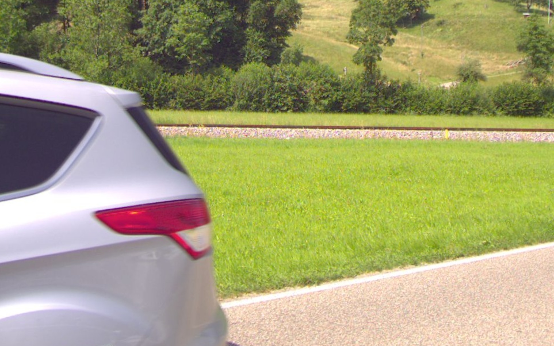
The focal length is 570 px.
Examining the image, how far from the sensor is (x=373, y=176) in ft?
54.4

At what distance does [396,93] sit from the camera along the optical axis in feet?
240

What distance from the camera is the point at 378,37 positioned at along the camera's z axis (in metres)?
69.8

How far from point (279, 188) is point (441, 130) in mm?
36447

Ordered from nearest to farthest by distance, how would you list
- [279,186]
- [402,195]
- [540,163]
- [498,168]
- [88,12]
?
[279,186]
[402,195]
[498,168]
[540,163]
[88,12]

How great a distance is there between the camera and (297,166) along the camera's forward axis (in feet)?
7.49

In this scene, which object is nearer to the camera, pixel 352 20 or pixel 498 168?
pixel 498 168

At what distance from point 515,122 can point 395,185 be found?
3724cm

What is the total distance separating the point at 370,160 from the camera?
20.2 metres

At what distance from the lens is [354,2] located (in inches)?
2833

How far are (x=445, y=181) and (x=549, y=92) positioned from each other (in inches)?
2519

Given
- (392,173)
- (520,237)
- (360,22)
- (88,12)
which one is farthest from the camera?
(360,22)

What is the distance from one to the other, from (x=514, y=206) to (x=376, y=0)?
64.6 metres

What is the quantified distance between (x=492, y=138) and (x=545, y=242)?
86.6 feet

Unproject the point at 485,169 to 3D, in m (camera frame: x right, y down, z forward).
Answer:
(6.44, -0.17, 18.66)

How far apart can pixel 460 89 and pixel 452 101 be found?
2058mm

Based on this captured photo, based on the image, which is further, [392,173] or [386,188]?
[392,173]

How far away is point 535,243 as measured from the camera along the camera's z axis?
24.2 ft

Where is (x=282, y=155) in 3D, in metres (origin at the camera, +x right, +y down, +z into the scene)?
(0.02, -0.07, 2.21)

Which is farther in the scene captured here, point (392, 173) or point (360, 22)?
point (360, 22)

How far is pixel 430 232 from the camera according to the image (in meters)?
8.16

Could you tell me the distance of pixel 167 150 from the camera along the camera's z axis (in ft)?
6.26

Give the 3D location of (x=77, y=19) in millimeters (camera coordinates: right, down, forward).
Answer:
(-23162, -17091, 62478)
